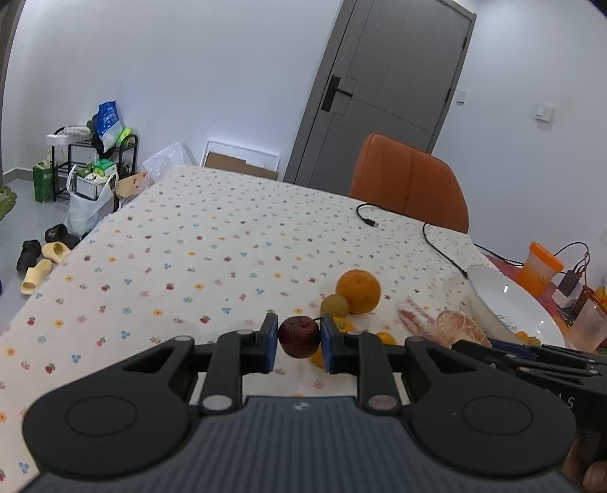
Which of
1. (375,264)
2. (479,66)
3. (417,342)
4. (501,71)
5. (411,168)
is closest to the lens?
(417,342)

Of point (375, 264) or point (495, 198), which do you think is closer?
point (375, 264)

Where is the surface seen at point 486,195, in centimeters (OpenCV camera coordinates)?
(91.0, -28.4, 115.5)

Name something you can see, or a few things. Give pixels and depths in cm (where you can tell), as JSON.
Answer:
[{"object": "small dark red fruit", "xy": [299, 336], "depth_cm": 13.0}, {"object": "orange-lidded cup", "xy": [539, 267], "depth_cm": 44.1}, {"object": "floral cloth", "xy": [190, 258], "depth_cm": 25.5}, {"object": "black cable", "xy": [445, 256]}, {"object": "small brownish-green fruit", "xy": [335, 305], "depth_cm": 23.2}, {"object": "glass", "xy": [590, 326]}]

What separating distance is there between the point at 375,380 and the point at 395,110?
180.8 cm

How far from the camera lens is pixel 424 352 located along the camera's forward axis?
0.08m

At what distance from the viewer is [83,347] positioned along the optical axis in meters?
0.14

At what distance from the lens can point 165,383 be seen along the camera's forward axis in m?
0.06

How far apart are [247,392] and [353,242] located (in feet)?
0.90

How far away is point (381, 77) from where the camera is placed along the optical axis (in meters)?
1.41

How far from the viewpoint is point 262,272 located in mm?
273

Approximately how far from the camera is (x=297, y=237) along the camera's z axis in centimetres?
35.6

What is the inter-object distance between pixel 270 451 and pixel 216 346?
0.162 ft

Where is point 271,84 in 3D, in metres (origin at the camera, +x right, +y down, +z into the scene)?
(-0.177, -0.971, 1.411)

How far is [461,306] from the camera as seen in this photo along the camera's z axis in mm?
334

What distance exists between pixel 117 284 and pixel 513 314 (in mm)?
516

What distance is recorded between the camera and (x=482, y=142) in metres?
1.20

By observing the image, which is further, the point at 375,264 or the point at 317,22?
the point at 317,22
